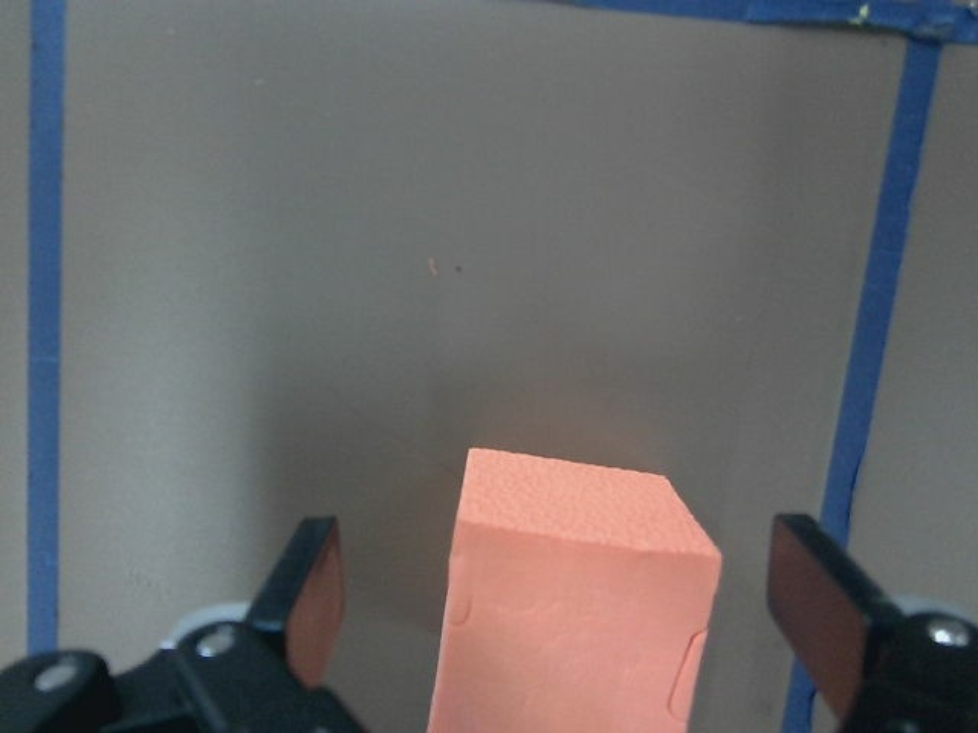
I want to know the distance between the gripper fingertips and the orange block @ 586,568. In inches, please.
0.4 inches.
